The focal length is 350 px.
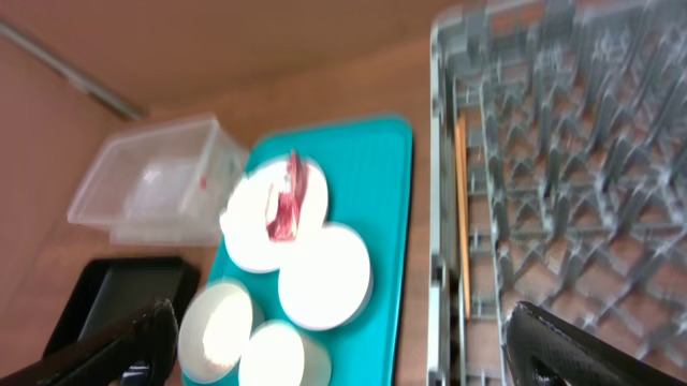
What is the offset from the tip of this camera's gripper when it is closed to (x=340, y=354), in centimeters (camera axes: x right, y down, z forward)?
(0.1, 15.4, 30.7)

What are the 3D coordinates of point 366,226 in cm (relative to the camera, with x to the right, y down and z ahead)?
(3.5, 4.8, 47.1)

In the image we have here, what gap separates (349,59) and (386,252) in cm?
40.9

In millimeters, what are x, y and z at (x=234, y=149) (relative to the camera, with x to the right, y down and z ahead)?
(-185, -73, 609)

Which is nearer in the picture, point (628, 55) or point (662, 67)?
point (662, 67)

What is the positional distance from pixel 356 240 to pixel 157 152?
1.706 feet

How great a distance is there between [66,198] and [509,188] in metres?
1.064

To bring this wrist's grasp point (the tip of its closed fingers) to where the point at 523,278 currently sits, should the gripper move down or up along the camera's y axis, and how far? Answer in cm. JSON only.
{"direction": "down", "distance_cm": 5.5}

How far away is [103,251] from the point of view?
2.367 feet

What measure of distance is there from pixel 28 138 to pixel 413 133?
961 mm

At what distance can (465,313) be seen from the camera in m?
0.352

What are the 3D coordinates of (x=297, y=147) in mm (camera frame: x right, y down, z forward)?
(-74, -77, 608)

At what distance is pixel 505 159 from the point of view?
0.419m

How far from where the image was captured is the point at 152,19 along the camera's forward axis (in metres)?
0.678

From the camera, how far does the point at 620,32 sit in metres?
0.412

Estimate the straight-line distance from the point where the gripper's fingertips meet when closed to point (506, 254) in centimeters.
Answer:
32.7

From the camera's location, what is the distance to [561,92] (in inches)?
16.73

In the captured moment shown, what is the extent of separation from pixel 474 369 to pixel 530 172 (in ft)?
0.726

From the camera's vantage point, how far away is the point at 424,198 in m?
0.456

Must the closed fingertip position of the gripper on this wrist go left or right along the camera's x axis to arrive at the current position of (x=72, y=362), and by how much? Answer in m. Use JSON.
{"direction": "left", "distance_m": 0.047}

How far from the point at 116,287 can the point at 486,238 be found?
0.642 metres

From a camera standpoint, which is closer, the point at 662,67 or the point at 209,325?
the point at 662,67

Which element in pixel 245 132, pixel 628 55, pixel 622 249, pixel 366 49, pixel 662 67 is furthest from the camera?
pixel 245 132

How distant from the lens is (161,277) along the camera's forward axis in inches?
23.55

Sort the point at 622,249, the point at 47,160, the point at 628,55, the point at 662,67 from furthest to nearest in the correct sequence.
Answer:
1. the point at 47,160
2. the point at 628,55
3. the point at 662,67
4. the point at 622,249

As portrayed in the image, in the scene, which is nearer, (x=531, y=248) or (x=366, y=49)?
(x=531, y=248)

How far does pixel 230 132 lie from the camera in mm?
729
